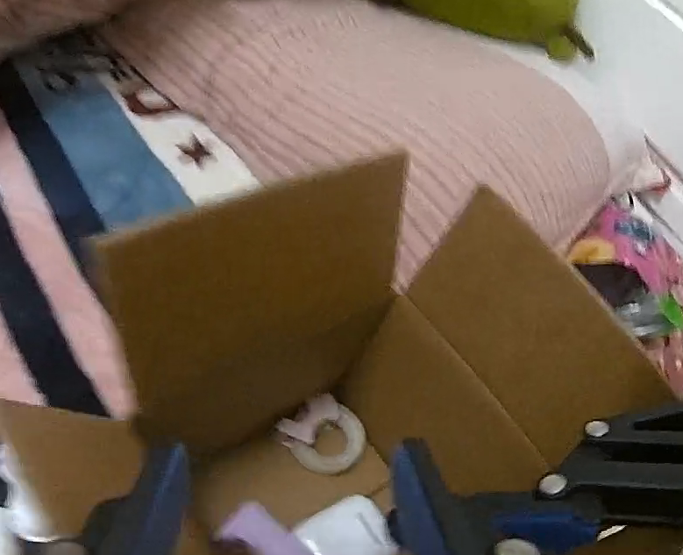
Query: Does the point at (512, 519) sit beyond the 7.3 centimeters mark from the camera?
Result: yes
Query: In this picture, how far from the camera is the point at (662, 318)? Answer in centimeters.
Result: approximately 41 centimeters
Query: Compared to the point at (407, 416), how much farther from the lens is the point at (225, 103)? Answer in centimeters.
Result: approximately 15 centimeters
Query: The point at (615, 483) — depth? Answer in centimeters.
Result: approximately 13 centimeters
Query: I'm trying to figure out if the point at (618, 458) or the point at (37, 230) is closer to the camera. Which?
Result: the point at (618, 458)
